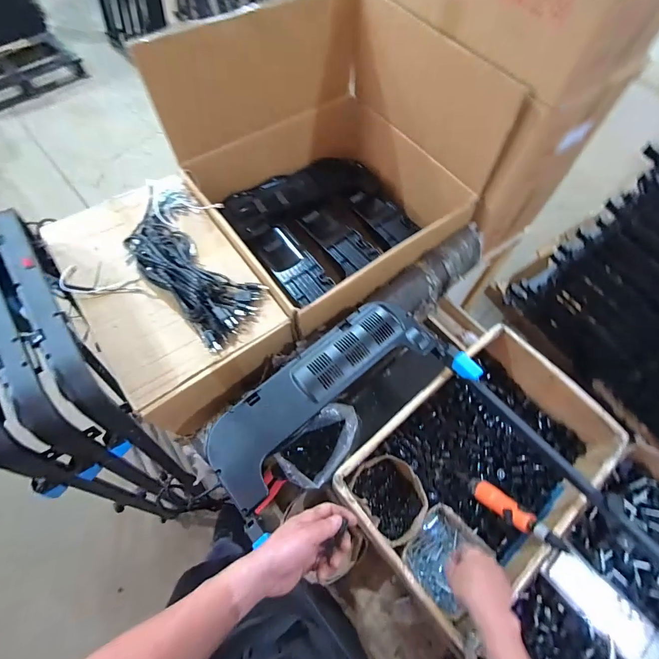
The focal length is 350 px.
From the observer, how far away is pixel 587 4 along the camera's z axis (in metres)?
0.528

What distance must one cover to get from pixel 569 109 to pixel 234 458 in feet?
3.105

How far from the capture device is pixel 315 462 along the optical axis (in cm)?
76.2

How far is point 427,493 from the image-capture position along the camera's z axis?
30.50 inches

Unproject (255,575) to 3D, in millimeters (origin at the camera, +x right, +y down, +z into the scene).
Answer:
(-93, 313, 453)

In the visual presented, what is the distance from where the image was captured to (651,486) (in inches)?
28.90

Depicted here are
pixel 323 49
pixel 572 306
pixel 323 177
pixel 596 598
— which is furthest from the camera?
pixel 572 306

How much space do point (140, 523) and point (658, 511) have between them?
1613mm

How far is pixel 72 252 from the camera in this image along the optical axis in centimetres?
82.3

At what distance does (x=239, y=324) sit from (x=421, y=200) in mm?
706

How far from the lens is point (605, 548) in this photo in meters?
0.700

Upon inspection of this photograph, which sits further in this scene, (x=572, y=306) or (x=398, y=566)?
(x=572, y=306)

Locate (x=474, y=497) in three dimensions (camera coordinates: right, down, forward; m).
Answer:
(0.317, 0.365, 0.753)

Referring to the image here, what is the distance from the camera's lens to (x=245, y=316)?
0.739 metres

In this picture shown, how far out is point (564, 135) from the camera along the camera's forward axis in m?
0.751

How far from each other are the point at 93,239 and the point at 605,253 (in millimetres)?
1690

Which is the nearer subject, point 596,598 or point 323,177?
point 596,598

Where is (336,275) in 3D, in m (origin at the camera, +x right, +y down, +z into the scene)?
(0.021, -0.149, 0.965)

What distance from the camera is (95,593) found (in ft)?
4.222

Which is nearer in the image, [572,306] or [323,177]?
[323,177]

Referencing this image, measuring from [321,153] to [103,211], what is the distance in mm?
631

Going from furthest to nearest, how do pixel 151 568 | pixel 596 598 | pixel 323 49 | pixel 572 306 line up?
pixel 572 306 > pixel 151 568 > pixel 323 49 > pixel 596 598

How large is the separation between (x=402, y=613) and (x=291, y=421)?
1.627ft
